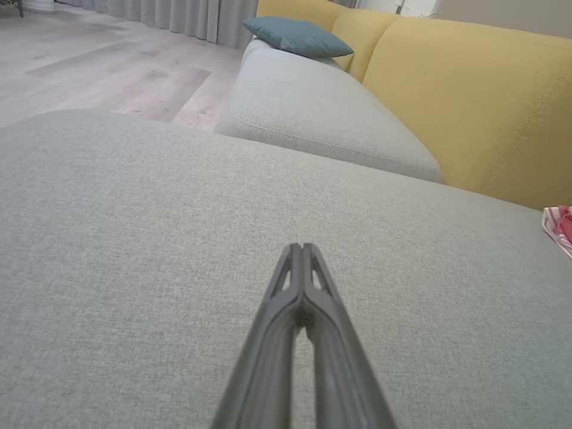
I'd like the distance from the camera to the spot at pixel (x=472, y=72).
74.1 centimeters.
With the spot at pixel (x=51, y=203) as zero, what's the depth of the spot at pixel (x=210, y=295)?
-3.7 centimeters.
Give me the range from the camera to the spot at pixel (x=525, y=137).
58.9 centimeters.
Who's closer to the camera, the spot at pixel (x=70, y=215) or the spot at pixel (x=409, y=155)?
The spot at pixel (x=70, y=215).
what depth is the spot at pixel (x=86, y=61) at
172.0 centimeters.
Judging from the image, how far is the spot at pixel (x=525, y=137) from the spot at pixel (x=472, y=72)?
25.7 centimeters.
